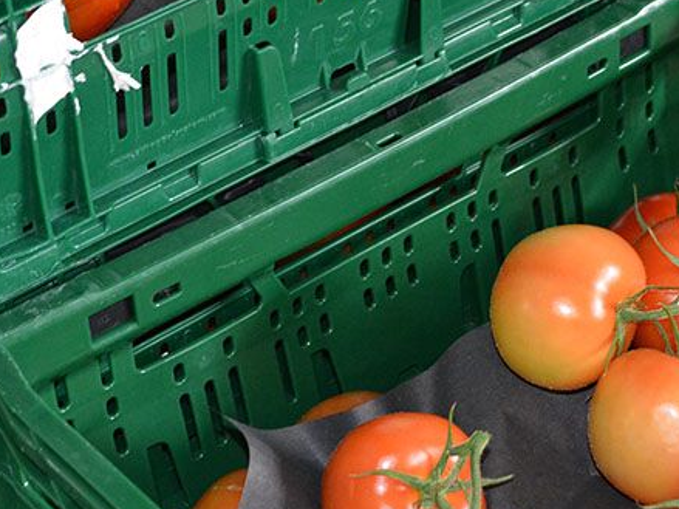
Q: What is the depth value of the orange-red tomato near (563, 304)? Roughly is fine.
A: 1.16 metres
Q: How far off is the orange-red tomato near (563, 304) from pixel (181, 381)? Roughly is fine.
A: 0.16 metres
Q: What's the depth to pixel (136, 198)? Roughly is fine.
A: 1.13 metres
